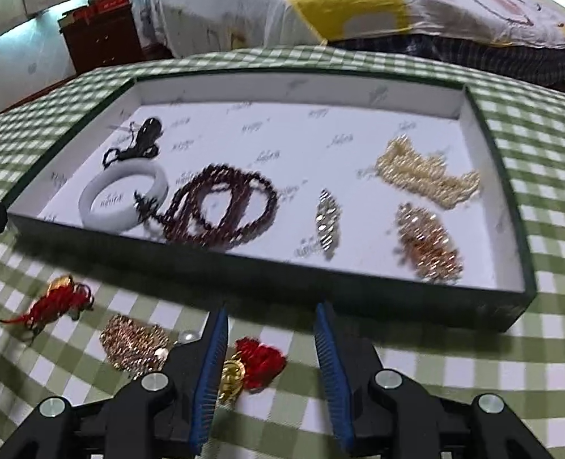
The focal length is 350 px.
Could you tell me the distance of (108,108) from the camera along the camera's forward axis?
297 millimetres

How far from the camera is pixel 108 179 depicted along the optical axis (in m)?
0.244

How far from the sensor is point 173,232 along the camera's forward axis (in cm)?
19.5

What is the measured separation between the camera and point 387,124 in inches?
10.62

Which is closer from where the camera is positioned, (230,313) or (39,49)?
(230,313)

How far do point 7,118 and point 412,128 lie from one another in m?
0.610

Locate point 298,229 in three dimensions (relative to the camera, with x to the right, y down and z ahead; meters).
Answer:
(0.009, 0.000, 0.198)

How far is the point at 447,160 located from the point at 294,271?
0.536 ft

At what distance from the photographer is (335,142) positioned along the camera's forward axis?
0.839 feet

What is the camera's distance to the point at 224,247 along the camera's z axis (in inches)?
7.56

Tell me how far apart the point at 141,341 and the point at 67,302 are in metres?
0.059

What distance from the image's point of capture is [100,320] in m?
0.165

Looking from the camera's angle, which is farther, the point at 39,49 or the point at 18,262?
the point at 39,49

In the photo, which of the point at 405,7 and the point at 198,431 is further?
the point at 405,7

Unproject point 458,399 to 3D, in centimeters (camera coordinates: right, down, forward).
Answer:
(7.7, 7.3, 12.3)

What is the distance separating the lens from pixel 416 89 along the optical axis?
0.873 feet

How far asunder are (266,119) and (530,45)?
85.9cm

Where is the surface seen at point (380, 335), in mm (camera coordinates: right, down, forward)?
(45, 48, 150)

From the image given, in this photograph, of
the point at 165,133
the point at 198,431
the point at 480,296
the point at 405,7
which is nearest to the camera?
the point at 198,431

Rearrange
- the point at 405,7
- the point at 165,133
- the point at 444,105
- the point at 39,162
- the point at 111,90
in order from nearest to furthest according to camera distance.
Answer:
the point at 39,162 → the point at 444,105 → the point at 165,133 → the point at 111,90 → the point at 405,7

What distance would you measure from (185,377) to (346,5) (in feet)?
1.820

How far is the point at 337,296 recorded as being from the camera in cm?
14.7

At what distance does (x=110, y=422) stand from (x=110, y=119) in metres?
0.315
